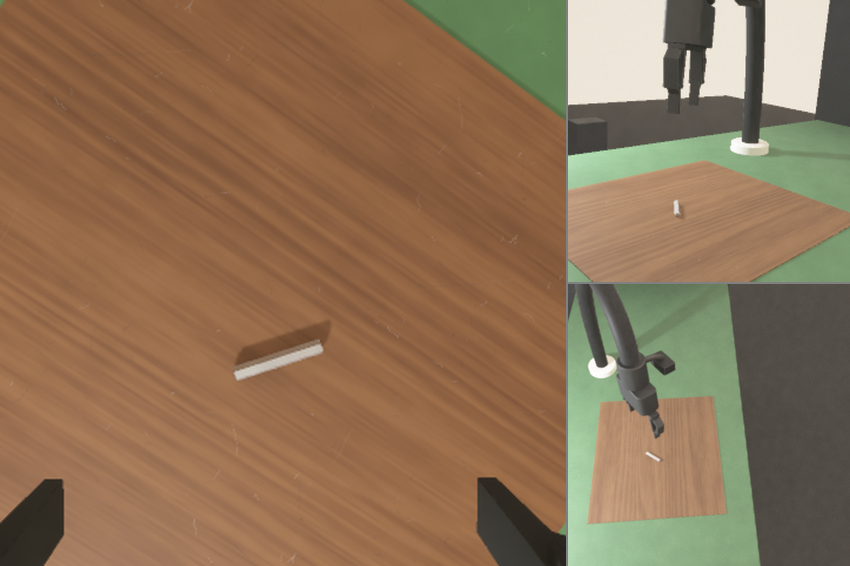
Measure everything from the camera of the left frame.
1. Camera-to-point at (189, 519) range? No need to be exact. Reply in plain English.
It's roughly 12 inches from the lens.
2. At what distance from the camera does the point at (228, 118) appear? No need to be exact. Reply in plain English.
Maybe 11 inches.
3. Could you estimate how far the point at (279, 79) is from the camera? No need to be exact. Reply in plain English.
Depth: 11 inches.
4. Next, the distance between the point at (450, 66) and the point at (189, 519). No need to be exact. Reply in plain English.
I'd say 11 inches.
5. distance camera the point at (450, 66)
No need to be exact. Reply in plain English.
12 inches from the camera.
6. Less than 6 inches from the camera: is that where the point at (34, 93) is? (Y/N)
N
